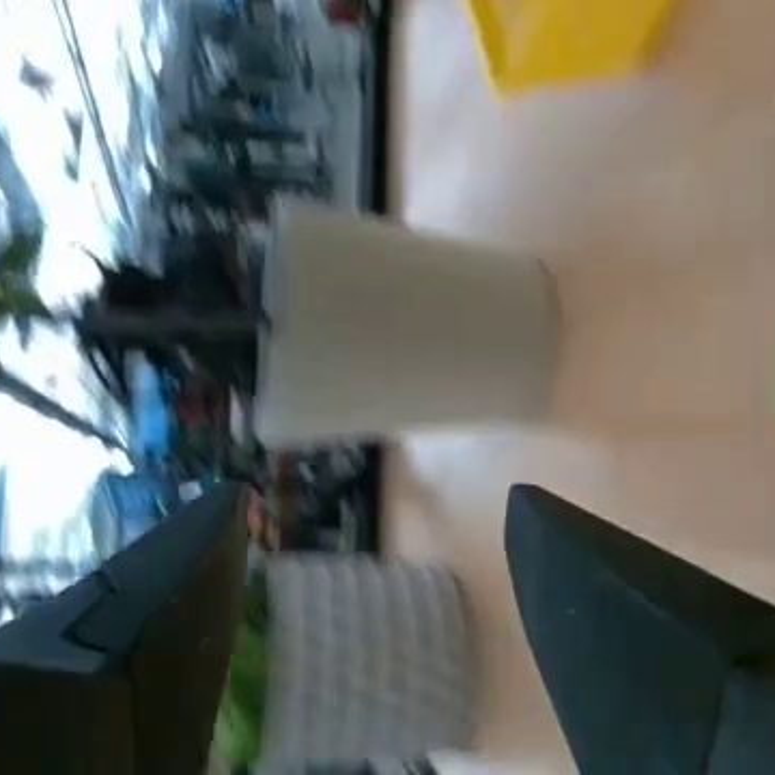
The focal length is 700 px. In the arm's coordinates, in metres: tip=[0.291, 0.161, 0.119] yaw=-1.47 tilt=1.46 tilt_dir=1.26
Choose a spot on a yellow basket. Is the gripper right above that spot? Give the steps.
Yellow basket: at (554, 41)
Spot straight below the gripper: right of the picture
Gap right in the picture ≈ -0.139 m
Gap up in the picture ≈ 0.158 m
Picture right, in the arm's axes = (cos(yaw), sin(yaw)) = (cos(-1.47), sin(-1.47)) = (0.101, -0.995)
Picture up, in the arm's axes = (-sin(yaw), cos(yaw)) = (0.995, 0.101)
Move = gap right × picture right + gap up × picture up = -0.139 × (0.101, -0.995) + 0.158 × (0.995, 0.101) = (0.143, 0.154) m
Goal = tip + move = (0.291, 0.161) + (0.143, 0.154) = (0.434, 0.315) m
Distance to move = √(0.143² + 0.154²) = 0.210 m
Lined up (within 0.02 m)? 0.210 ≥ 0.02, so no
